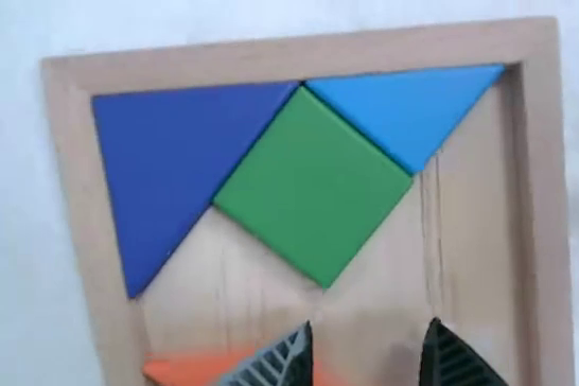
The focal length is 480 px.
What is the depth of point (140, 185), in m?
0.124
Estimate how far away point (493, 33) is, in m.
0.123
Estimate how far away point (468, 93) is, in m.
0.123
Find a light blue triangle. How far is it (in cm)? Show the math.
Pixel: (408, 101)
Edge pixels: (404, 72), (414, 172)
Apparent size = sqrt((414 - 404)**2 + (172 - 72)**2) = 100 px
Physical size ~ 2.5 cm
Depth = focal length * physical size / apparent size = 480 * 2.5 / 100 = 12.0 cm
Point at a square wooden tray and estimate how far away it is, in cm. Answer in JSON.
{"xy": [541, 212], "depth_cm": 13.0}
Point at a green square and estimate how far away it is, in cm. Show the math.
Pixel: (314, 191)
Edge pixels: (256, 143), (372, 234)
Apparent size = sqrt((372 - 256)**2 + (234 - 143)**2) = 147 px
Physical size ~ 3.8 cm
Depth = focal length * physical size / apparent size = 480 * 3.8 / 147 = 12.4 cm
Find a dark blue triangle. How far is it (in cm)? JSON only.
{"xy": [159, 170], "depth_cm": 12.3}
